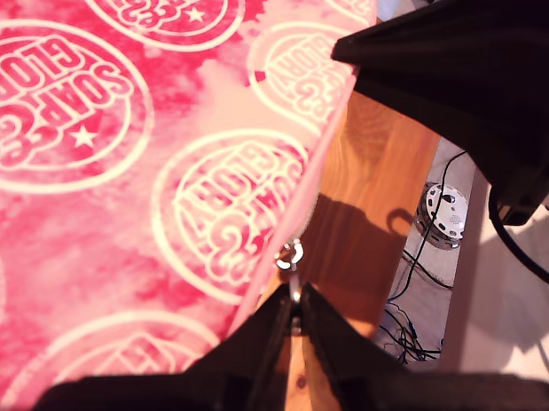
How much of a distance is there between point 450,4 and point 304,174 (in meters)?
0.082

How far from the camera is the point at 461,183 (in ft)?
4.950

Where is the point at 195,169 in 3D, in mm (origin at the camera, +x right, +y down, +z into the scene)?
(-24, -11, 123)

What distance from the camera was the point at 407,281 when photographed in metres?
1.236

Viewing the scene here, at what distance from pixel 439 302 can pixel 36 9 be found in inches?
51.76

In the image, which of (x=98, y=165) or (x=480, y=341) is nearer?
(x=98, y=165)

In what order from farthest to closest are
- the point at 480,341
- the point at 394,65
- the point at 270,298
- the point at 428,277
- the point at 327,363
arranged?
the point at 428,277 > the point at 480,341 > the point at 394,65 > the point at 270,298 > the point at 327,363

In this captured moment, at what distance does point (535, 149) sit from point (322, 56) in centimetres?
8.3

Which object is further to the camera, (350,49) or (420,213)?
(420,213)

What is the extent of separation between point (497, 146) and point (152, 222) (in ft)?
0.405

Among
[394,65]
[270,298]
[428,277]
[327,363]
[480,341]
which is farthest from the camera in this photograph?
[428,277]

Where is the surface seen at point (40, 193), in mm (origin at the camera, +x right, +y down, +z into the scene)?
(-68, -3, 119)

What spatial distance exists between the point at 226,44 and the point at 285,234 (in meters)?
0.073

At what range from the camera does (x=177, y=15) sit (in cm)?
15.0

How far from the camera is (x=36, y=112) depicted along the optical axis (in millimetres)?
127

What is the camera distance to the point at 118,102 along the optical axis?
13.5cm

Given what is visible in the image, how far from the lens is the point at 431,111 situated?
0.152 metres

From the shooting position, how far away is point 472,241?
0.299 m

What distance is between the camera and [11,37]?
0.132 meters

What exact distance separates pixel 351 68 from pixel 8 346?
142 mm

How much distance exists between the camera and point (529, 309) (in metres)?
0.286

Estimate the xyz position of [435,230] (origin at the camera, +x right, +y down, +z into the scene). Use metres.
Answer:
(0.553, 0.087, 1.367)

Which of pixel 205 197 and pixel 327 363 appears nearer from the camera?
pixel 327 363
